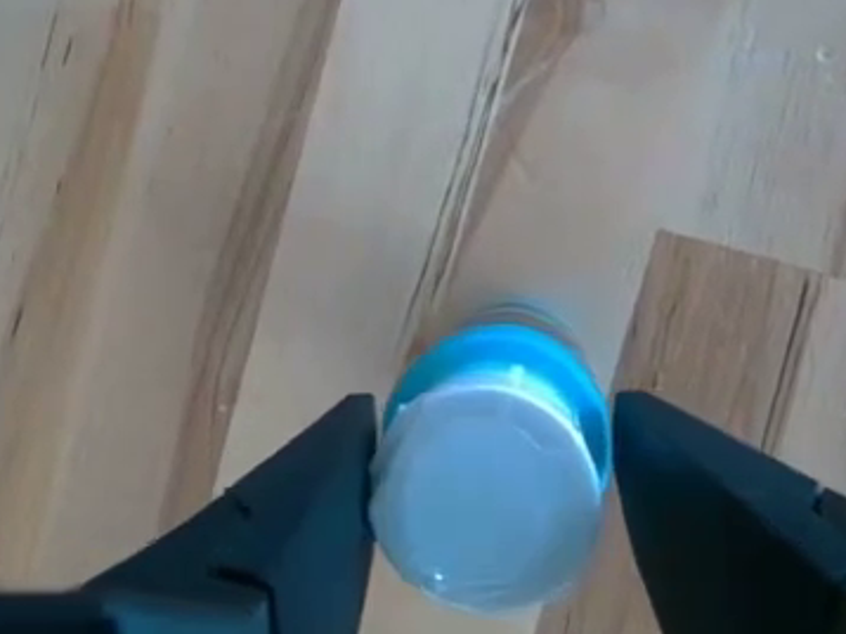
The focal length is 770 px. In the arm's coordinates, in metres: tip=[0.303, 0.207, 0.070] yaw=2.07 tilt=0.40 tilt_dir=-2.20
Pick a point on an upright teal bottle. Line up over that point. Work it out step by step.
Upright teal bottle: pixel (490, 457)
Where the gripper would land: (509, 417)
Offset right in the image ≈ 0.000 m
Offset up in the image ≈ -0.001 m
Image right, in the arm's axes = (cos(yaw), sin(yaw)) = (cos(2.07), sin(2.07)) = (-0.479, 0.878)
Image up, in the arm's axes = (-sin(yaw), cos(yaw)) = (-0.878, -0.479)
Move = offset right × image right + offset up × image up = 0.000 × (-0.479, 0.878) + (-0.001) × (-0.878, -0.479) = (0.001, 0.000) m
Target = tip + move = (0.303, 0.207) + (0.001, 0.000) = (0.304, 0.207) m
Length of the move = √(0.001² + 0.000²) = 0.001 m
Already lined up (within 0.02 m)? 0.001 < 0.02, so yes
